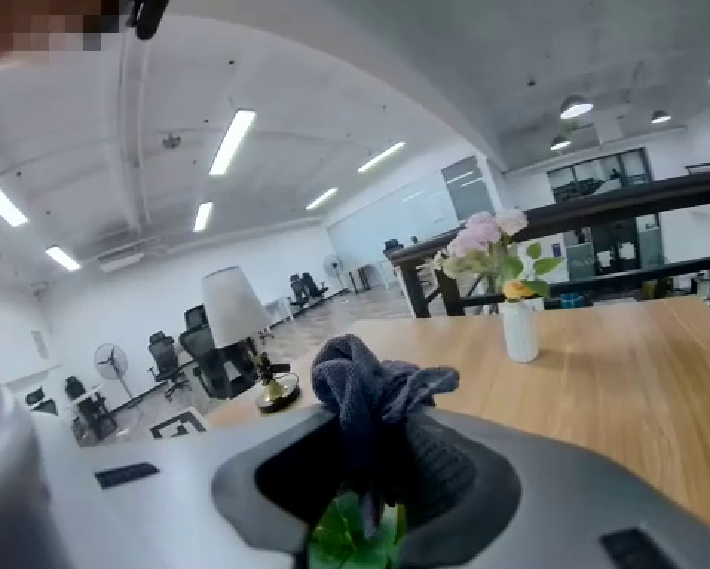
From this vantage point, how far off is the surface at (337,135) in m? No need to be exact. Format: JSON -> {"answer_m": 3.9}
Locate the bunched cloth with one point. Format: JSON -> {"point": [366, 389]}
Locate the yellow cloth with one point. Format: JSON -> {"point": null}
